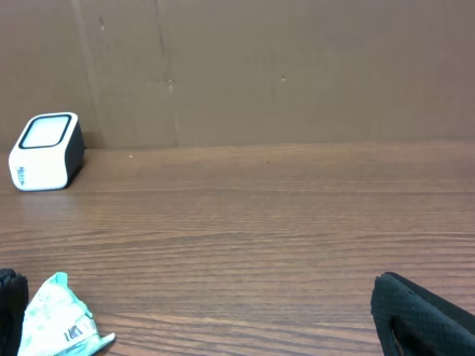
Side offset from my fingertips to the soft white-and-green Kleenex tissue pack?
117 millimeters to the left
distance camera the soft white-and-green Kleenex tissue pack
276 millimeters
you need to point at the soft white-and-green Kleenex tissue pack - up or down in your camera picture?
Down
